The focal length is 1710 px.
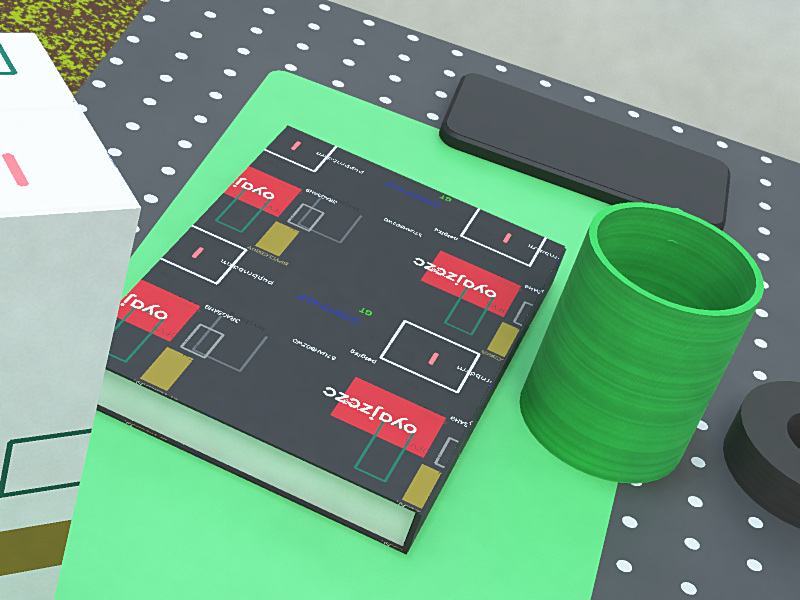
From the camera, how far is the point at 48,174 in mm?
351

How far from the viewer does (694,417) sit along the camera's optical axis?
64.2cm

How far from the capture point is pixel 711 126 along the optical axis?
102.2 centimetres

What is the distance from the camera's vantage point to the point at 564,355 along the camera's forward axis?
0.635 meters

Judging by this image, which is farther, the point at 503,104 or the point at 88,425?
the point at 503,104

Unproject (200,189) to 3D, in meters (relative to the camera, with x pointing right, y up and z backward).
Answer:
(-0.085, 0.047, -0.728)

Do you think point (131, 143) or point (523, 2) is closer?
point (131, 143)

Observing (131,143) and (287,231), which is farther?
(131,143)

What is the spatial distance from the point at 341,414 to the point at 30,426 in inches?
9.26

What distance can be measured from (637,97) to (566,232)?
0.265 meters

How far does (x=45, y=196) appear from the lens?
1.129ft

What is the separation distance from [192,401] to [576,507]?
0.488 ft

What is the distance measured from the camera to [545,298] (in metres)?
0.734

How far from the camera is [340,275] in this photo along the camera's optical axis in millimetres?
671

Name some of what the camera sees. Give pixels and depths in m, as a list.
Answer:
- phone (582, 150): 0.829 m
- book (329, 334): 0.639 m

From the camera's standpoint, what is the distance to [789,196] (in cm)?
86.7

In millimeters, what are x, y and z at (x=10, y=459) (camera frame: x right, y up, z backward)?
(-87, -36, -381)

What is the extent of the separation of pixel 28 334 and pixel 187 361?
245 mm
